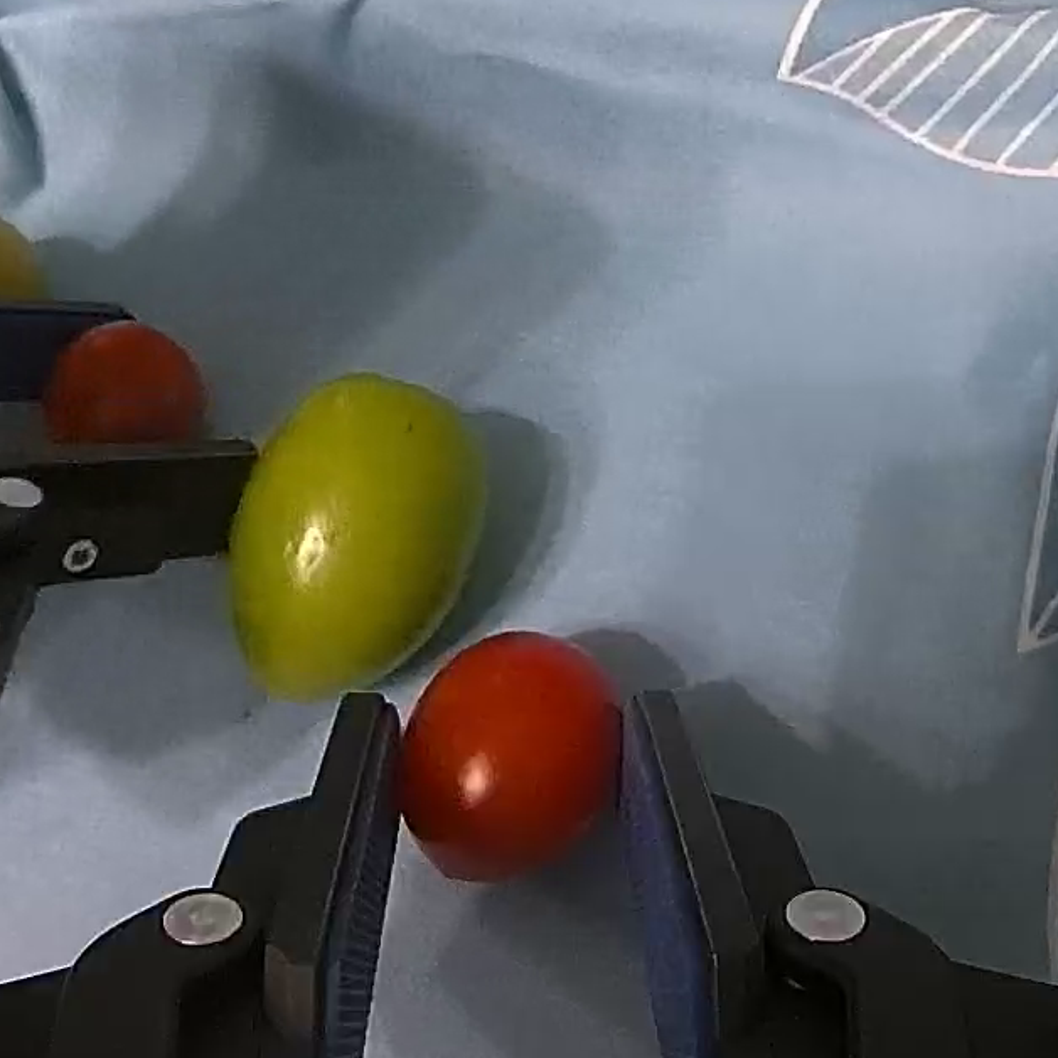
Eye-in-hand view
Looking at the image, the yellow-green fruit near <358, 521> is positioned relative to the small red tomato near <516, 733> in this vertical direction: up.
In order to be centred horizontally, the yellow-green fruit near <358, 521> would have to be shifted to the right.
